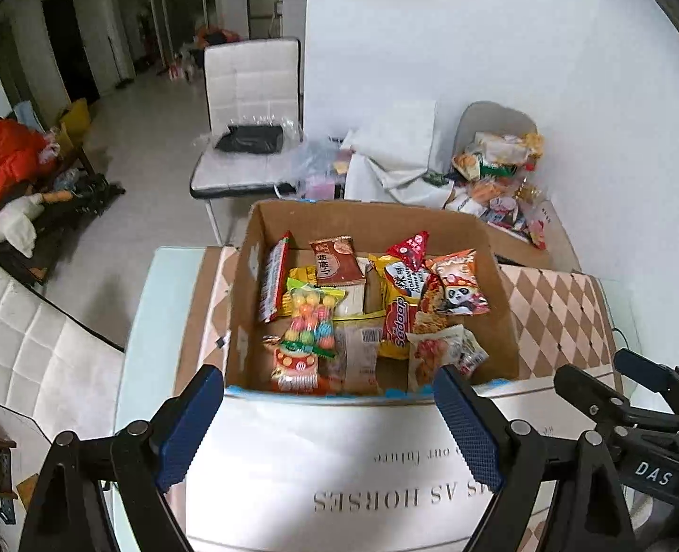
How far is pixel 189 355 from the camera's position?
14.39 inches

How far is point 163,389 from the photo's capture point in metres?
0.338

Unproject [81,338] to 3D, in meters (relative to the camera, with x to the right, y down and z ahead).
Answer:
(-0.762, 0.178, 0.592)

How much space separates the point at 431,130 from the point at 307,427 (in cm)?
97.8

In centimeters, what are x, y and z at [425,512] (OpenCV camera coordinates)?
(12.0, 31.6, 28.2)

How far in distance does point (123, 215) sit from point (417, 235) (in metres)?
1.677

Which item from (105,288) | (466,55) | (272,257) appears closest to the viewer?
(272,257)

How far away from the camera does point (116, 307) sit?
1065mm

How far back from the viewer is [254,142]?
1.018 m

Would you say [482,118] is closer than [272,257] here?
No

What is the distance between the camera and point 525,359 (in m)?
0.409

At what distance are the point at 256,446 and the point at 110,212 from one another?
1754 millimetres

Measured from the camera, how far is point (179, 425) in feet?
0.224

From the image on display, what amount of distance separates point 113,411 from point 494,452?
32.46 inches

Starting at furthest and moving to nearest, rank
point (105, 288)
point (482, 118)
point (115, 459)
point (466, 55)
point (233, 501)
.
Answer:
1. point (105, 288)
2. point (482, 118)
3. point (466, 55)
4. point (233, 501)
5. point (115, 459)

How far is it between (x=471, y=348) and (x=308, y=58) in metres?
0.964

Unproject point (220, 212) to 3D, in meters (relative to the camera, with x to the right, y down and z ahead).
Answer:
(-0.610, -0.333, 1.392)

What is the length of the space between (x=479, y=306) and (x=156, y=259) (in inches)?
20.70

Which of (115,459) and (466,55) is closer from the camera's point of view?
(115,459)

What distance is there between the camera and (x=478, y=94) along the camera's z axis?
81.8cm

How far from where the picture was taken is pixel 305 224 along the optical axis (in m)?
0.415

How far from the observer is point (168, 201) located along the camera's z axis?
140.8cm
